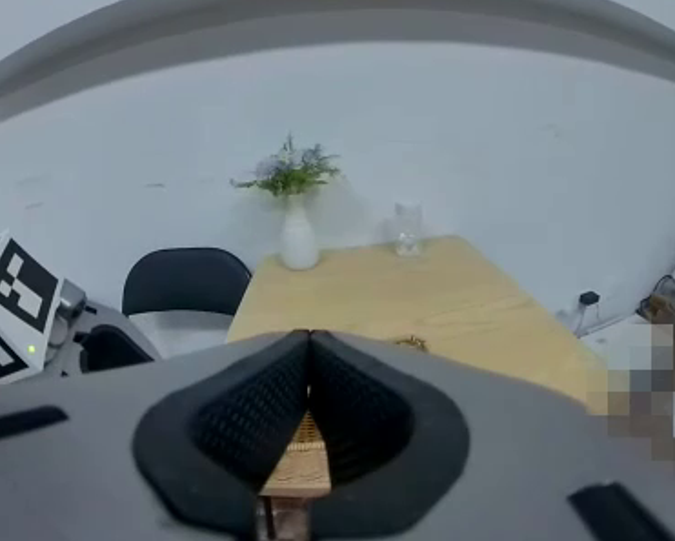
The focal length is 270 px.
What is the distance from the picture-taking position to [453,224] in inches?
31.49

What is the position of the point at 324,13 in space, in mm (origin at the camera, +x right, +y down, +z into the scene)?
(-23, -657, 515)

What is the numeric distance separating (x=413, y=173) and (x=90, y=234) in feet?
3.61

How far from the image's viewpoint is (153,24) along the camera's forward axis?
1.571ft

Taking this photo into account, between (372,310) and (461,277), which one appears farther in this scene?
(461,277)

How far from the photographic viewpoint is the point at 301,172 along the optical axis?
1.858 feet

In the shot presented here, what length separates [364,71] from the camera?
0.59 m

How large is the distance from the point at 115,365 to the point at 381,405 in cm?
29.8

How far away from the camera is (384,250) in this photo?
775 mm

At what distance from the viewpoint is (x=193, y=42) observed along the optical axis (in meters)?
0.52

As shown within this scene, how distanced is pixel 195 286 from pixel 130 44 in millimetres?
764

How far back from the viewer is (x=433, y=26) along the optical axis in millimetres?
541

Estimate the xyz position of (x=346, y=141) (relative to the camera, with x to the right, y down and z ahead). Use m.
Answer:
(0.028, -0.341, 0.676)

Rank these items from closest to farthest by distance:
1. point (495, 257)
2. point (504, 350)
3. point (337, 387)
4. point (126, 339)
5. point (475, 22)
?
1. point (337, 387)
2. point (126, 339)
3. point (504, 350)
4. point (475, 22)
5. point (495, 257)

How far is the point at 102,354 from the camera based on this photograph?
222 millimetres

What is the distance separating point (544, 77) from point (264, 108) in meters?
0.87

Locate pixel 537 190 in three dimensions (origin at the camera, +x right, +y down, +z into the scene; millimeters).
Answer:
(656, -226, 767)

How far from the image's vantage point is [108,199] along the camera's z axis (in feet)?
2.31

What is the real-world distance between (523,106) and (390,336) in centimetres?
76.7

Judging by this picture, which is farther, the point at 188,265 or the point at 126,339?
the point at 188,265

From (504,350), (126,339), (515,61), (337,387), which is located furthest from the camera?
(515,61)

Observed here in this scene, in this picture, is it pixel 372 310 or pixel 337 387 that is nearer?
pixel 337 387

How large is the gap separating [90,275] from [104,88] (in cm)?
68.1
